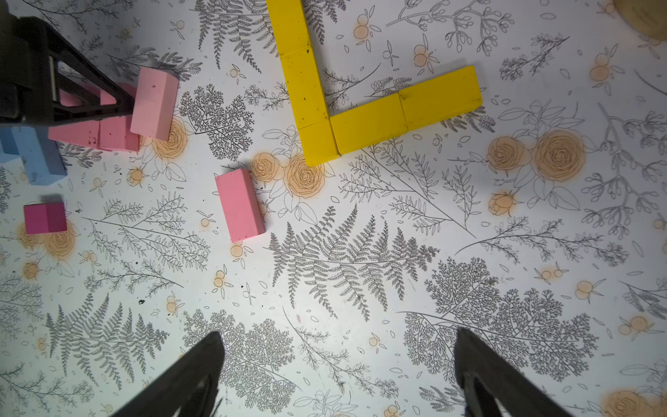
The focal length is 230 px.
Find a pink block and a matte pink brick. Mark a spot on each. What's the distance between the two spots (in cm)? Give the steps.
Pink block: at (235, 184), depth ≈ 22.0 cm
Matte pink brick: at (116, 138), depth ≈ 23.5 cm
Offset across the image ≈ 13.3 cm
Depth offset = 23.5 − 22.0 = 1.5 cm
Distance = √(offset across the image² + depth offset²) = √(13.3² + 1.5²) = 13.4 cm
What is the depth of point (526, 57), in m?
0.195
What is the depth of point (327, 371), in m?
0.229
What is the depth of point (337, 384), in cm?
22.8
